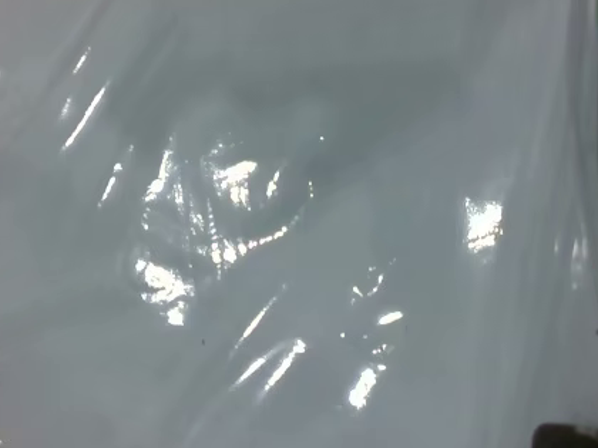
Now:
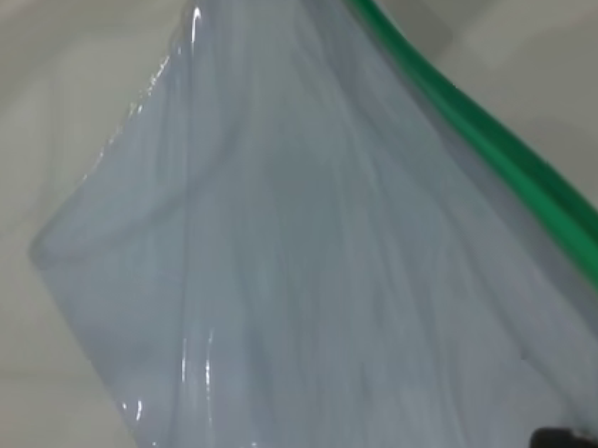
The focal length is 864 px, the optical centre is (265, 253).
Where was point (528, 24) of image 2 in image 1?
out of view
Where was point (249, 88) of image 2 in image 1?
out of view
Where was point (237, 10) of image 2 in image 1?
out of view
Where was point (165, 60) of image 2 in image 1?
out of view
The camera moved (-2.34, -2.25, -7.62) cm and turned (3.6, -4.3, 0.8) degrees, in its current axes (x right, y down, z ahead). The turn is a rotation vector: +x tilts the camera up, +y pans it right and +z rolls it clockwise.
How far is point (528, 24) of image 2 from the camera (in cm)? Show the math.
Same point in image 1: out of view, so can't triangulate
Depth ~ 31.8 cm
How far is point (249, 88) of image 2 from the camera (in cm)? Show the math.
Same point in image 1: out of view, so can't triangulate
Depth ~ 31.9 cm
